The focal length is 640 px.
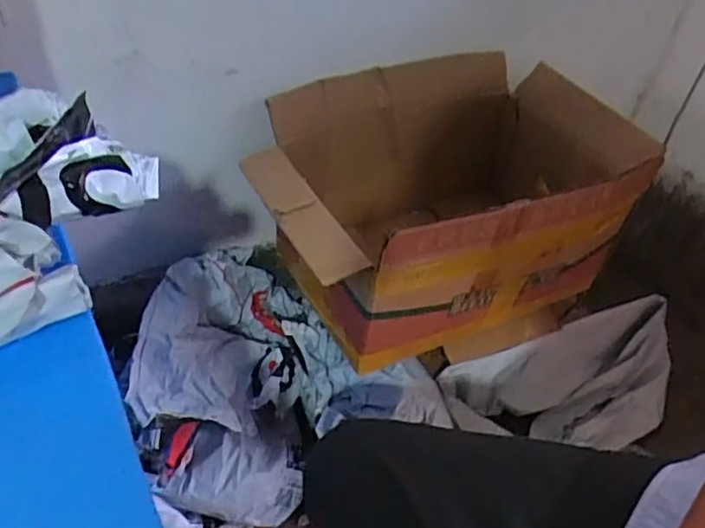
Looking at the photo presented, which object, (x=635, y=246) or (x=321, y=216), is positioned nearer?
(x=321, y=216)

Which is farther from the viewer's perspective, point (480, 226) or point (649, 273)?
point (649, 273)

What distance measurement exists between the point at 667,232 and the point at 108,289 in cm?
105.3

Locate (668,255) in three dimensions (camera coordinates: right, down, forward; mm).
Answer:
(637, -17, 1288)

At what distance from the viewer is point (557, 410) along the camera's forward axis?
44.03 inches

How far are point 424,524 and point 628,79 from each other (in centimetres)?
104.2

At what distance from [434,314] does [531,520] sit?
0.359m

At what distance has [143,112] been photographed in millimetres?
966

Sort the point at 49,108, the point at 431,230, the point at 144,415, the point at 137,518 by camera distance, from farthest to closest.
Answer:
the point at 144,415, the point at 431,230, the point at 49,108, the point at 137,518

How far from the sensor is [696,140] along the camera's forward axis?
1.143 m

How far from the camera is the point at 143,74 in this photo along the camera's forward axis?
0.857 metres

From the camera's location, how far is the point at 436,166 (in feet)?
3.552

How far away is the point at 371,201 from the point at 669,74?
0.601 meters

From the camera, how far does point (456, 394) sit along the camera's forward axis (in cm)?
100.4

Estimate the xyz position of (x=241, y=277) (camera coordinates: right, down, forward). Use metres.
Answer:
(-0.167, 0.020, 0.958)

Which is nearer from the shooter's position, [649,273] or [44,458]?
[44,458]

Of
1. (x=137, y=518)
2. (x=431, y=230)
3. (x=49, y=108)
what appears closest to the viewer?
(x=137, y=518)

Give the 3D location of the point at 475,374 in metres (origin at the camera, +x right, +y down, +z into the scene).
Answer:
(0.194, 0.175, 1.011)

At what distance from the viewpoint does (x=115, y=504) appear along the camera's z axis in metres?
0.338

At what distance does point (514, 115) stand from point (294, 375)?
0.549 metres

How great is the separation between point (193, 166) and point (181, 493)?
0.538 m

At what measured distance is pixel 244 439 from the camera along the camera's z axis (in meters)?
0.925

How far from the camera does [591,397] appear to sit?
112.5 cm
